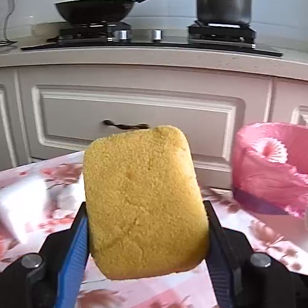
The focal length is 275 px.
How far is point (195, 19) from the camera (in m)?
1.08
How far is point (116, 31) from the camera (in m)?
0.72
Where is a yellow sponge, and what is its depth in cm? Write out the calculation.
Pixel: (146, 203)
Edge pixels: (87, 212), (201, 194)
Size in pixels = sqrt((201 - 87)^2 + (212 - 194)^2) = 115 px
Physical size ≈ 4.7 cm
Depth = focal length * physical size / size in pixels = 275 * 4.7 / 115 = 11.2 cm
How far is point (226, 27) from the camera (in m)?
0.76
